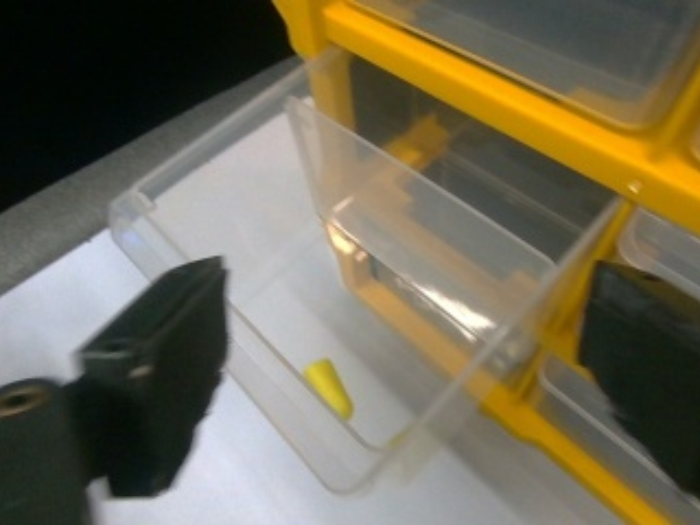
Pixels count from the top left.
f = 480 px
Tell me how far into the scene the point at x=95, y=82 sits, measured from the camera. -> 1113 mm
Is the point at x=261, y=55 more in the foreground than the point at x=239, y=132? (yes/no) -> no
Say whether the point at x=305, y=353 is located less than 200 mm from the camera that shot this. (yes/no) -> no
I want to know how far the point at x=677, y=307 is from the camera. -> 70 mm
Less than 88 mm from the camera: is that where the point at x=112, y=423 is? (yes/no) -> yes
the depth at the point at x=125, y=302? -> 372 mm
